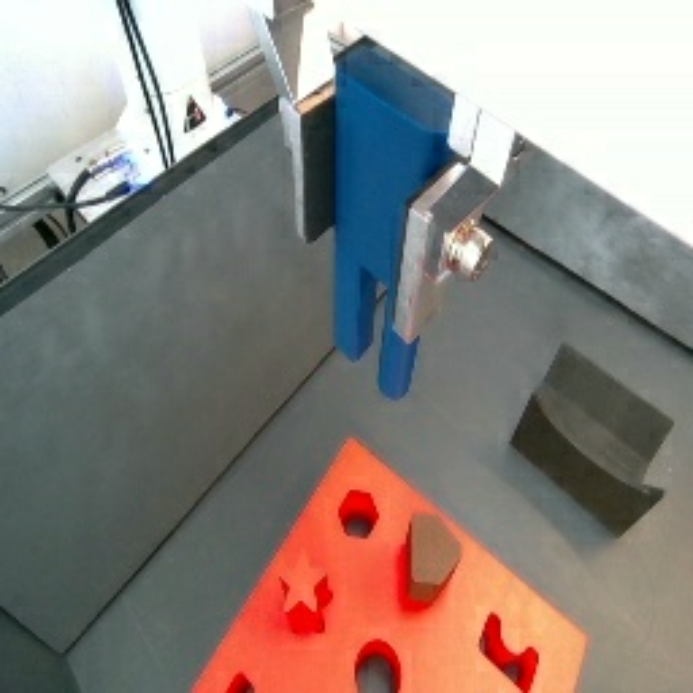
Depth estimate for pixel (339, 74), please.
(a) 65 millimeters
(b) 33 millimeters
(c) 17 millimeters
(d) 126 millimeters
d
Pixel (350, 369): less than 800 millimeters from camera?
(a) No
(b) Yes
b
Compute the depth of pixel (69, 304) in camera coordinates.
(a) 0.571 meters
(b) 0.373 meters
b
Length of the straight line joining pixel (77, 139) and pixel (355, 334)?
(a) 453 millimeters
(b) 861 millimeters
b
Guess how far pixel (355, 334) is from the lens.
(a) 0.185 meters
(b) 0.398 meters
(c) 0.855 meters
a
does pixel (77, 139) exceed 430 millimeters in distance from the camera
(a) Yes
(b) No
a
